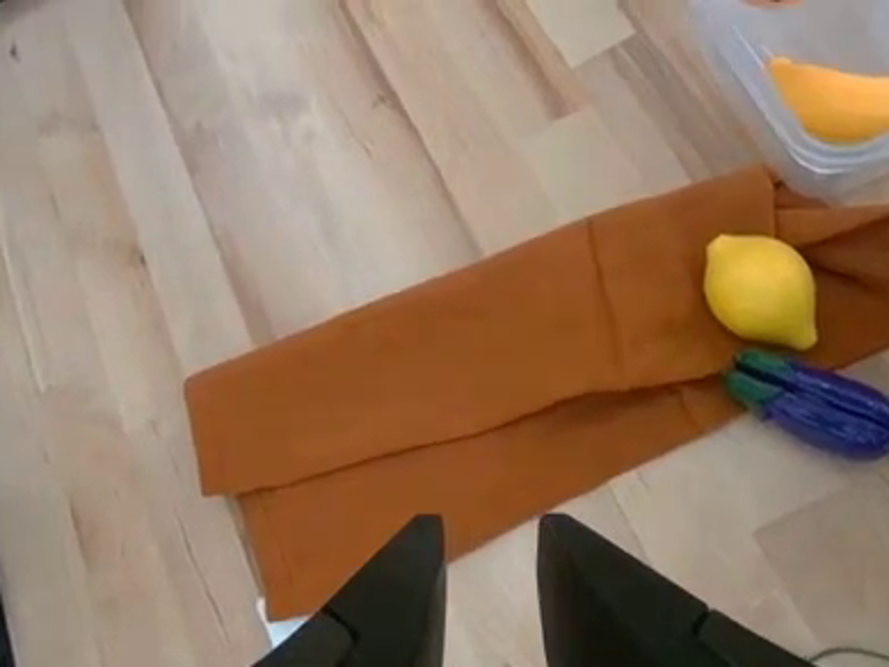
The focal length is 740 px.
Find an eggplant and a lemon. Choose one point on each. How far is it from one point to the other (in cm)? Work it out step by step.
Eggplant: pixel (835, 412), depth ≈ 31.7 cm
Lemon: pixel (759, 275), depth ≈ 32.8 cm
Difference in the image plane ≈ 6.7 cm
Depth difference = 32.8 - 31.7 = 1.1 cm
Distance = sqrt(difference in the image plane^2 + depth difference^2) = sqrt(6.7^2 + 1.1^2) = 6.8 cm
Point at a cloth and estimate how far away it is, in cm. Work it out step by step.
Position in the image: (460, 403)
Opposite edges: (557, 230), (649, 457)
Span in the image = sqrt((649 - 557)^2 + (457 - 230)^2) = 245 px
True span ≈ 12.6 cm
Depth = focal length * true span / span in the image = 740 * 12.6 / 245 = 38.1 cm
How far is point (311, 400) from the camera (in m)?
0.393
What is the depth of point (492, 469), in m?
0.369
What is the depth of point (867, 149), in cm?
30.8
